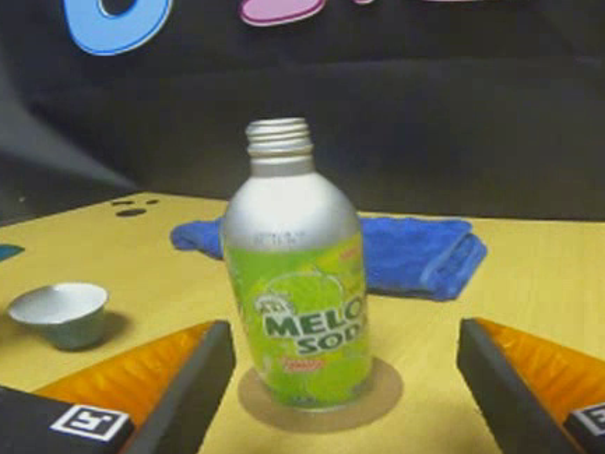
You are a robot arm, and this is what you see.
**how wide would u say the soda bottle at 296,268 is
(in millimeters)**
around 61 mm

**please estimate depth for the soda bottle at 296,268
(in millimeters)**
around 178 mm

